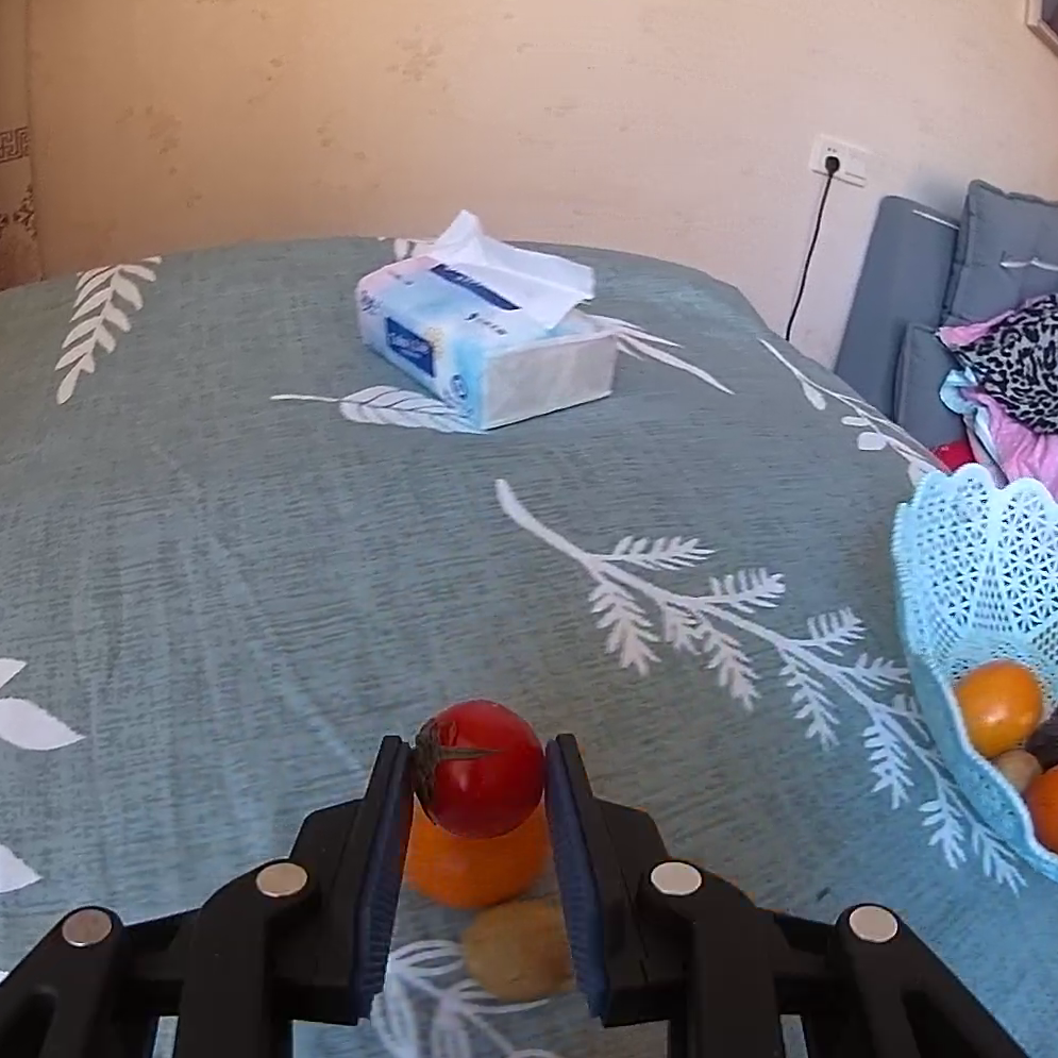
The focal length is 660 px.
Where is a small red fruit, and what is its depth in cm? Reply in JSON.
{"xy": [475, 752], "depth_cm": 11.4}
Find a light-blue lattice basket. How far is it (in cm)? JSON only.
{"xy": [1002, 574], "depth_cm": 24.4}
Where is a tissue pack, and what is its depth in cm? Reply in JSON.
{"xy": [493, 358], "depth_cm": 28.5}
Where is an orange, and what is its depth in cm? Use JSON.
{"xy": [1002, 700], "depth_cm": 17.7}
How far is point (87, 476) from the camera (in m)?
0.257
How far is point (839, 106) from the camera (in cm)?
94.0
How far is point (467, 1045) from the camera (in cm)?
12.9
